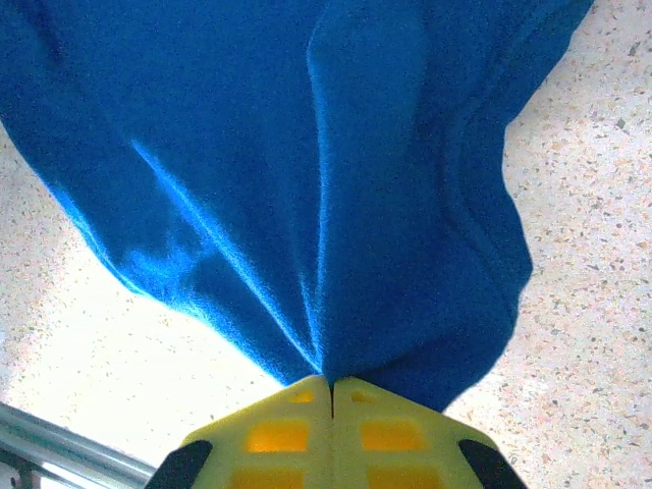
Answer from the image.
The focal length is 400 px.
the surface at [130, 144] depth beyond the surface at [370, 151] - 8.1 cm
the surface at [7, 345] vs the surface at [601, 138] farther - the surface at [7, 345]
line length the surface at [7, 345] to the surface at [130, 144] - 25.2 cm
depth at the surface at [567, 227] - 19.6 cm
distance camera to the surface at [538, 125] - 19.2 cm
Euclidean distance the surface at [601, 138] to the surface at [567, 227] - 4.4 cm
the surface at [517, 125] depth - 19.5 cm
